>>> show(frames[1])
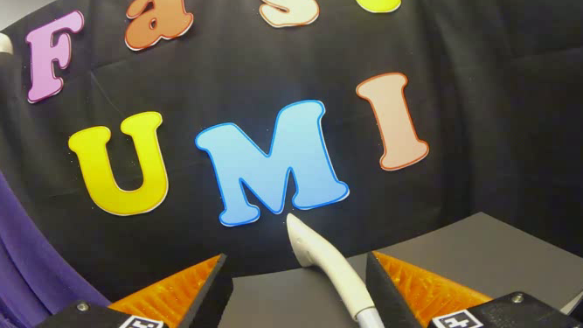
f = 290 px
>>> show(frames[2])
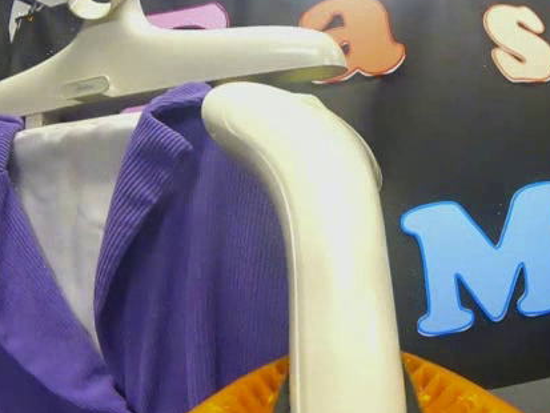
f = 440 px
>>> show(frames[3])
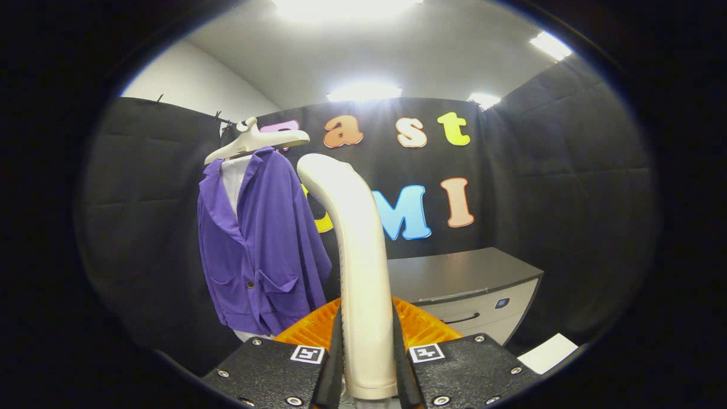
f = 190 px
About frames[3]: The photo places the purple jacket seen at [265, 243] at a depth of 40.9 cm.
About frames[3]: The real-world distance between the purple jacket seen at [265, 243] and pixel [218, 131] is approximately 134.1 cm.
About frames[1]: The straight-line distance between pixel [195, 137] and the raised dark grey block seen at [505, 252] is 72.1 cm.
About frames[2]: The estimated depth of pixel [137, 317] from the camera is 27.8 cm.
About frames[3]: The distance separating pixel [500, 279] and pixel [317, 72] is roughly 309.9 cm.
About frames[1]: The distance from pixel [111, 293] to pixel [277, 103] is 83.2 cm.
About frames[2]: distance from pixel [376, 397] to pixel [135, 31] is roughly 35.9 cm
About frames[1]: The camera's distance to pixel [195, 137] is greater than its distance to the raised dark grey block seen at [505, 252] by 40.7 cm.
